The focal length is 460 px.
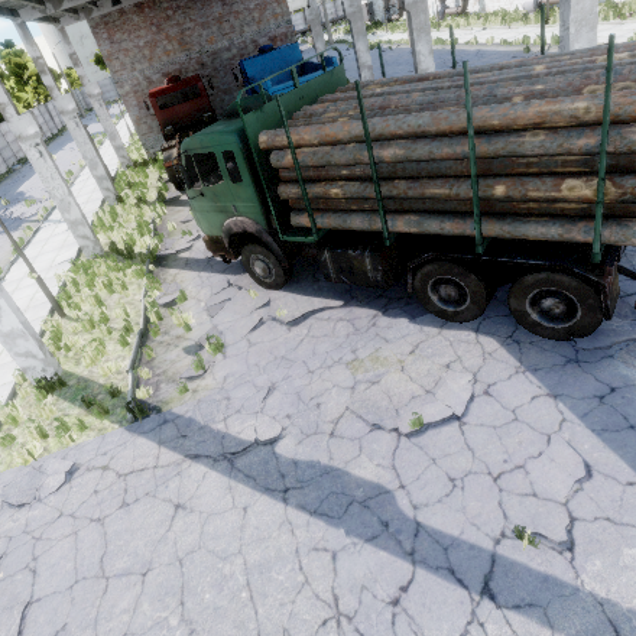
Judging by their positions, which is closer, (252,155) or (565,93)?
(565,93)

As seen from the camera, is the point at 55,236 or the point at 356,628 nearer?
the point at 356,628

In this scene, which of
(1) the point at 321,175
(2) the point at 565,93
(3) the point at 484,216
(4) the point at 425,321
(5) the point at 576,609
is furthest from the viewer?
(4) the point at 425,321

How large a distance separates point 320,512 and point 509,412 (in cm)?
288

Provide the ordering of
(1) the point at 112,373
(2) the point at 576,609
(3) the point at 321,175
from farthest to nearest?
(1) the point at 112,373
(3) the point at 321,175
(2) the point at 576,609

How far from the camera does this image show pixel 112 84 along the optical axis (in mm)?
75233

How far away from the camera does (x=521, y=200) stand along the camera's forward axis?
239 inches

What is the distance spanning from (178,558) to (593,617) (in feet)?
14.9

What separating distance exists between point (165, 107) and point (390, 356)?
69.4 ft

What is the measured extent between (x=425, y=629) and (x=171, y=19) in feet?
93.6

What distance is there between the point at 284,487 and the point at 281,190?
16.5ft

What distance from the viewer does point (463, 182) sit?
6.40 metres

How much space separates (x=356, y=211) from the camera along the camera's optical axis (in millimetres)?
7861

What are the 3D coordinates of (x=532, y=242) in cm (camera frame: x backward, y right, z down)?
(-713, 320, -116)

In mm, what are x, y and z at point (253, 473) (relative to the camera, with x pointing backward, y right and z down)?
(-6733, -948, 2223)

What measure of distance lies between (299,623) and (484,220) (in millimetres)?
5483

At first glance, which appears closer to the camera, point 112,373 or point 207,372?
point 207,372

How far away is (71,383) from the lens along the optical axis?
9729 mm

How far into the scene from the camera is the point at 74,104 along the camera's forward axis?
59.7 ft

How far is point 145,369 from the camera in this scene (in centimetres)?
918

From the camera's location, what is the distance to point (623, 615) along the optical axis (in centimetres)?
452

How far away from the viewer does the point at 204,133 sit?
893 cm

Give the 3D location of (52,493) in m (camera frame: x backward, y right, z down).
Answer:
(-7.33, -4.29, 2.82)
